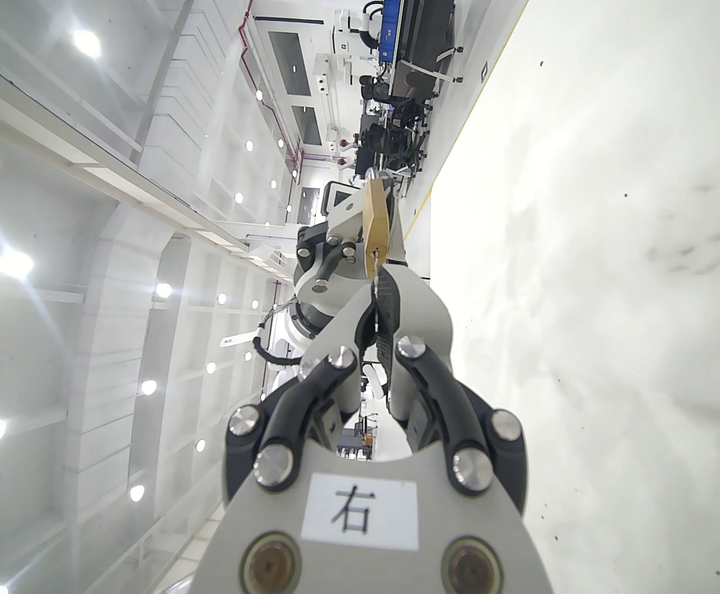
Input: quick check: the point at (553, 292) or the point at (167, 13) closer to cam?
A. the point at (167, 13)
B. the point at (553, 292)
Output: B
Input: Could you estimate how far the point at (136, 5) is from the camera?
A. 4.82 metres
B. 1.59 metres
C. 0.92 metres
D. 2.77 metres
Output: D
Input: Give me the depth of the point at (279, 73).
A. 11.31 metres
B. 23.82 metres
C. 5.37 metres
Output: C
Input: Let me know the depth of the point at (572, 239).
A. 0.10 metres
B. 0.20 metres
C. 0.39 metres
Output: B
